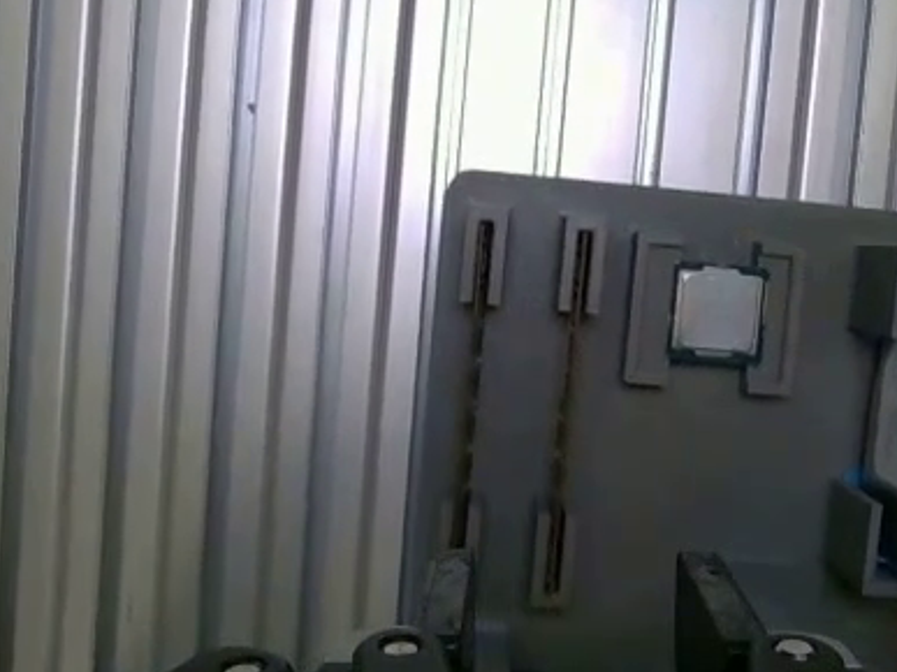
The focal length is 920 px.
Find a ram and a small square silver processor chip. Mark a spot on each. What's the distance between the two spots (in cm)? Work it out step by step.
Ram: pixel (571, 402), depth ~ 35.2 cm
Small square silver processor chip: pixel (712, 313), depth ~ 34.1 cm
Difference in the image plane ~ 6.2 cm
Depth difference = 35.2 - 34.1 = 1.1 cm
Total distance = sqrt(difference in the image plane**2 + depth difference**2) = sqrt(6.2**2 + 1.1**2) = 6.3 cm
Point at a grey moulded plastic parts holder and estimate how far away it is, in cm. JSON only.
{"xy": [696, 469], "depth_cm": 35.6}
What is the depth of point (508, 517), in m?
0.35
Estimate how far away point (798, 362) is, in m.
0.35
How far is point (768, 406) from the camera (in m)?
0.35
